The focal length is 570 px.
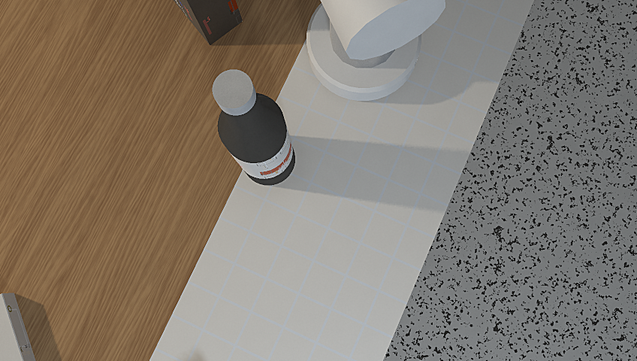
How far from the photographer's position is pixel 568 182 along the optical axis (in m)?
1.45

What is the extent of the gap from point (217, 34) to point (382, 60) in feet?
0.64

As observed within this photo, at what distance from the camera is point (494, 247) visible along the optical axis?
142.5cm

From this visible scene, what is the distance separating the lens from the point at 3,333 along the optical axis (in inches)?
23.37

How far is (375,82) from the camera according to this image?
0.62 meters

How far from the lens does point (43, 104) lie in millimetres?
665

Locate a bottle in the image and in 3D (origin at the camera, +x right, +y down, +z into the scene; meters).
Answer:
(253, 128), at (-0.053, -0.042, 0.469)

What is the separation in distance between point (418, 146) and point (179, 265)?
0.30m

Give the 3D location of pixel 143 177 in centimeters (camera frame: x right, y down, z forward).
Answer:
(-19.8, -0.3, 64.5)

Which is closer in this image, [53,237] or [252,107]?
[252,107]

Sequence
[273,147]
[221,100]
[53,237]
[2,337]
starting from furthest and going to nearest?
[53,237], [2,337], [273,147], [221,100]

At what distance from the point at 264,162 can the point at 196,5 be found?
187 millimetres

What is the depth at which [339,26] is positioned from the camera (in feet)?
1.62

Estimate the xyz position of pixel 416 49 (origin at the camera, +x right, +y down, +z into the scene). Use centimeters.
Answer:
(10.8, -14.4, 62.7)

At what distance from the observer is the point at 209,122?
2.148 feet

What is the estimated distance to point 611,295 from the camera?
4.577 ft

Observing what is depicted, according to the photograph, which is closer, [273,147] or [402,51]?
[273,147]

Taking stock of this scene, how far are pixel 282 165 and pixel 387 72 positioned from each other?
0.16 meters
